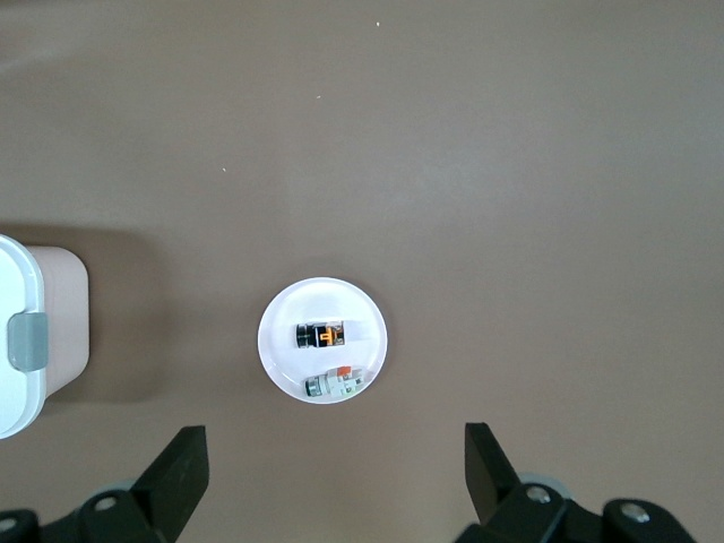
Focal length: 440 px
I want to know how far the surface at (35, 32) is from the camera.
Answer:
594 millimeters
I'm wondering how far the surface at (683, 295) is from the surface at (706, 279).
Answer:
40 millimeters
Checking: how far is the surface at (165, 158) from the surface at (432, 508)?
Answer:
651 millimeters
Estimate the distance from the camera to the surface at (432, 508).
Answer:
669 millimeters
Estimate the distance from the camera to the surface at (230, 218).
Answer:
622 millimeters
I want to know how far the surface at (706, 279) is from the camera.
Answer:
639 millimeters
In this picture, how far from the camera is the surface at (165, 158)?
Answer:
612 millimeters
From this vantage point, how far off is the surface at (259, 232)?
Answer:
625 millimeters
